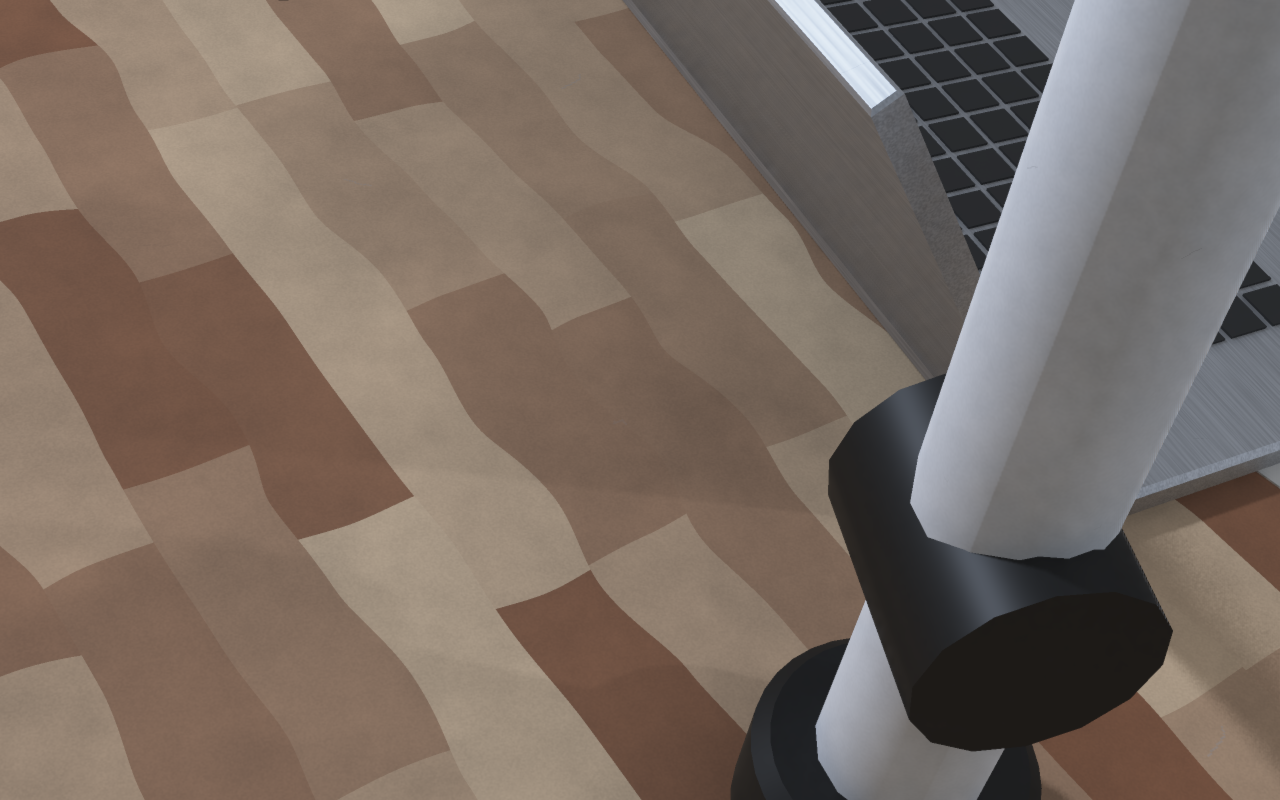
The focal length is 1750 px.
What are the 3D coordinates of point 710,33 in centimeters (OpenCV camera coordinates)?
(2.0, -10.6, 50.6)

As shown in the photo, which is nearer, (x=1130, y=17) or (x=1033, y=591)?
(x=1130, y=17)

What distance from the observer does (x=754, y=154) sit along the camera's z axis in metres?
0.628

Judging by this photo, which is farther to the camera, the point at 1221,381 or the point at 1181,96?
the point at 1221,381

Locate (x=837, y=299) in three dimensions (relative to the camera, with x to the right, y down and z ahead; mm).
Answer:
(67, -34, 590)

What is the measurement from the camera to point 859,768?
40.5 cm

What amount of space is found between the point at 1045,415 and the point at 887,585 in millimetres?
62

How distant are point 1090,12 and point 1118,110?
0.052 feet

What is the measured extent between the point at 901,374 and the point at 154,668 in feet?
0.832

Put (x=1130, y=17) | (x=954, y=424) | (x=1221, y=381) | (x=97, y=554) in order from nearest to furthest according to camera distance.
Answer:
(x=1130, y=17), (x=954, y=424), (x=97, y=554), (x=1221, y=381)

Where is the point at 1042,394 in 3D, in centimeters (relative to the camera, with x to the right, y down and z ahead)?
(7.1, -0.1, 31.0)

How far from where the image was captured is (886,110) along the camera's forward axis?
34.4 cm

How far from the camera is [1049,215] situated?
28.9cm

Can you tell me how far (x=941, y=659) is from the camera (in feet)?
1.117

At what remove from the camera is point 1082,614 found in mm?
339

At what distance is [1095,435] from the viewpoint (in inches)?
12.33

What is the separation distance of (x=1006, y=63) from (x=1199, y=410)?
18.4cm

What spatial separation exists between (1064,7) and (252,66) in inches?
12.91

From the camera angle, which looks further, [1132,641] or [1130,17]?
[1132,641]

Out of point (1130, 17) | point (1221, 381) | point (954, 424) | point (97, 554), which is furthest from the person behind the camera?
point (1221, 381)

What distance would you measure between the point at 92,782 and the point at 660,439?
0.636 ft

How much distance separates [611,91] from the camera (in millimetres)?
652

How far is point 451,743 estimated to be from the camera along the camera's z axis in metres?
0.449
